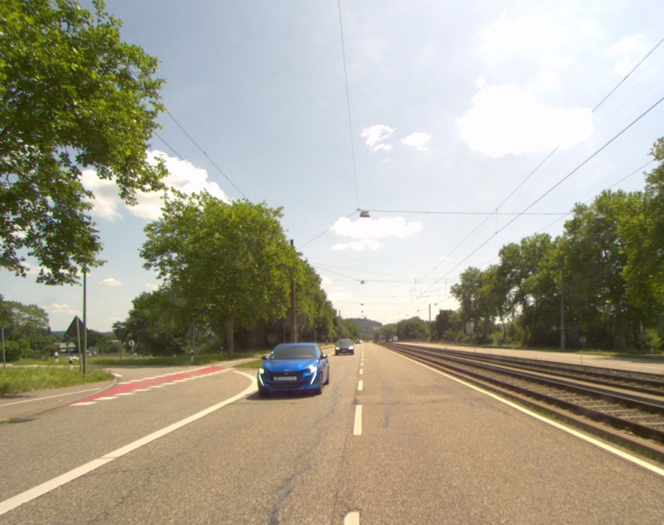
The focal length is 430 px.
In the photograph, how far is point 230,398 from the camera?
12623 millimetres

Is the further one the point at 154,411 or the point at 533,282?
the point at 533,282

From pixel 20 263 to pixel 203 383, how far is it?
7.30 m

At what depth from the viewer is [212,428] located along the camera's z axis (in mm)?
8338

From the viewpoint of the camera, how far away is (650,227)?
1076 inches

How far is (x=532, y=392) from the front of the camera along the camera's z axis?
12.6 meters

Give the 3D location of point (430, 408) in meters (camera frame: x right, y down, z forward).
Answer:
(2.38, 3.47, 9.62)

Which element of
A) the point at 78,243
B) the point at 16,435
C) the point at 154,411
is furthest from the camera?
the point at 78,243

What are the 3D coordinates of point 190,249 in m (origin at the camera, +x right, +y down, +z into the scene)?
(-11.70, -0.71, 39.79)

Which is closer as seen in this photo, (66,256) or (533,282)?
(66,256)

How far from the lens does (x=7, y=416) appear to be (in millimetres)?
11154

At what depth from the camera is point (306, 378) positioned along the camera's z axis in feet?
37.2

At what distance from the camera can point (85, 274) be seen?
59.6ft

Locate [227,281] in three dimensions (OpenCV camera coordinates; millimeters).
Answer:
(-7959, 1746, 35888)

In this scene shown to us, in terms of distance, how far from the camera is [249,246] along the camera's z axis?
3606 centimetres

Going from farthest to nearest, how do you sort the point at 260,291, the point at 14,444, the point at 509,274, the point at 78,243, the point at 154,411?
the point at 509,274
the point at 260,291
the point at 78,243
the point at 154,411
the point at 14,444

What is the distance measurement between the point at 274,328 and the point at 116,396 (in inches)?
2395

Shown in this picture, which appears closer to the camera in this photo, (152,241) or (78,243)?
(78,243)

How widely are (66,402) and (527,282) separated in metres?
58.8

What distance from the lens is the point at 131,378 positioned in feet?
71.0

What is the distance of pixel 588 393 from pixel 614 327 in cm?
4291

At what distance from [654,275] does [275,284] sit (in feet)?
107

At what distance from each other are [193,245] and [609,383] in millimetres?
35447
